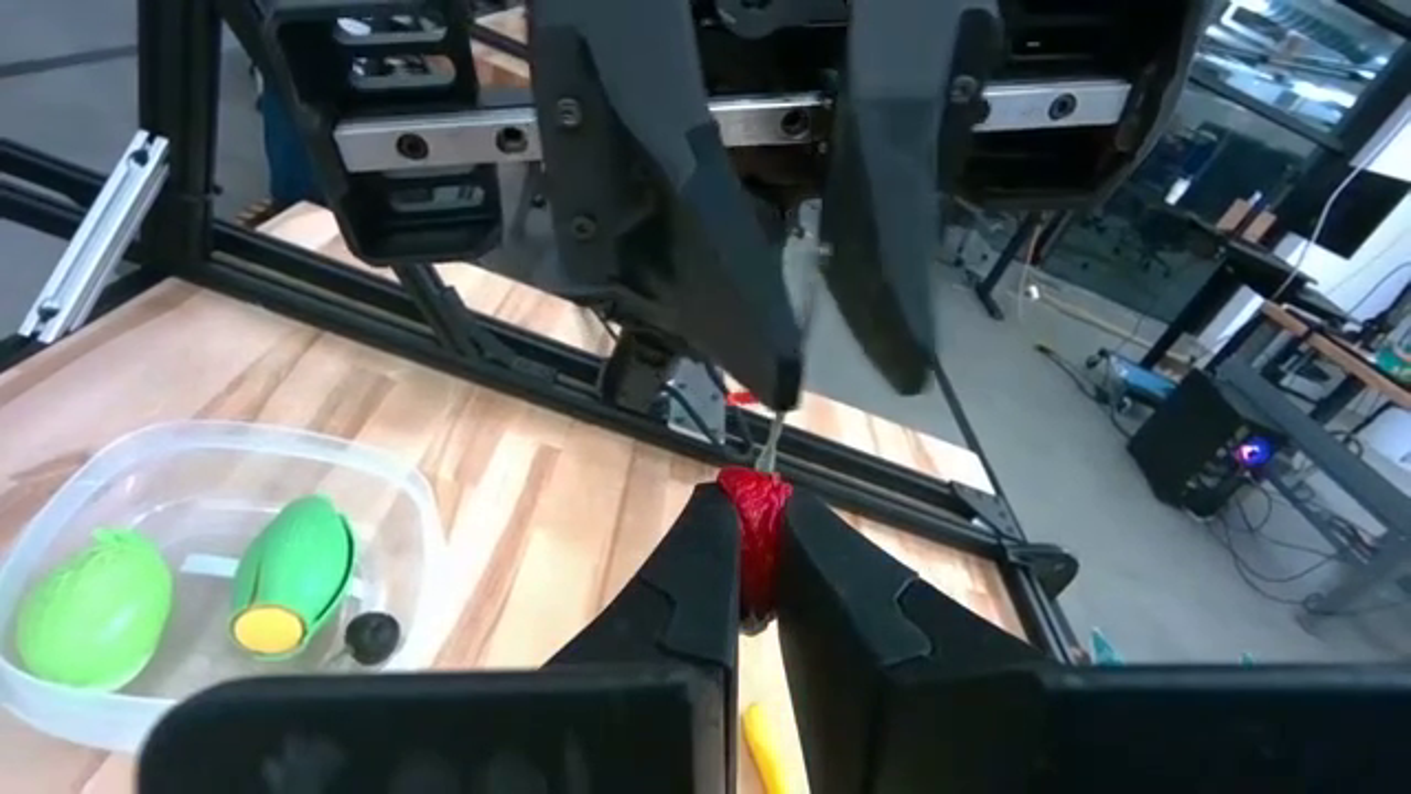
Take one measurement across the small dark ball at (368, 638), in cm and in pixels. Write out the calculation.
Actual span ≈ 2.5 cm
Edge pixels: (345, 638), (400, 638)
Apparent span = 400 - 345 = 55 px
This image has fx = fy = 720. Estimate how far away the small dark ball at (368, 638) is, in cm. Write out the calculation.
Distance from the camera = focal length × actual span / apparent span = 720 × 2.5 / 55 = 32.7 cm
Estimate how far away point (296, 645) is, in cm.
32.4
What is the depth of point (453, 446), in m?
0.507
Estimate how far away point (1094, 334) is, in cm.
464.9
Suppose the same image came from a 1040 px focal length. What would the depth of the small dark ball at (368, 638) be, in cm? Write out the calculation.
Distance from the camera = focal length × actual span / apparent span = 1040 × 2.5 / 55 = 47.3 cm
